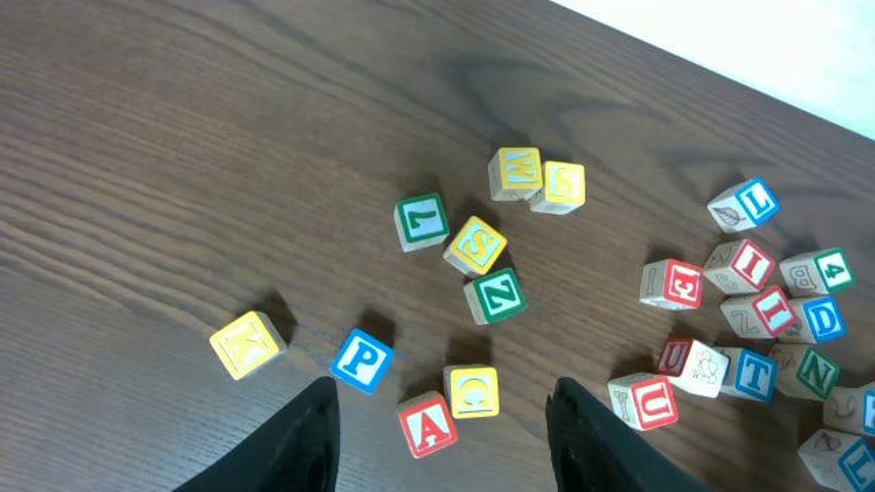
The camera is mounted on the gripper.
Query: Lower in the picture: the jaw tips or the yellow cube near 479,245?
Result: The jaw tips are lower in the picture.
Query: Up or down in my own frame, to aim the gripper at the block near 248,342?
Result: It's down in the gripper's frame.
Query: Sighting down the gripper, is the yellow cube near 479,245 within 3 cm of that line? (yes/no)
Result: No.
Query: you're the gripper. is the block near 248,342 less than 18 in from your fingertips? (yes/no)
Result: Yes.
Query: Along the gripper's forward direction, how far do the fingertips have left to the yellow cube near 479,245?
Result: I'd say 8 in.
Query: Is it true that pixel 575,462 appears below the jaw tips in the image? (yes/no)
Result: Yes.
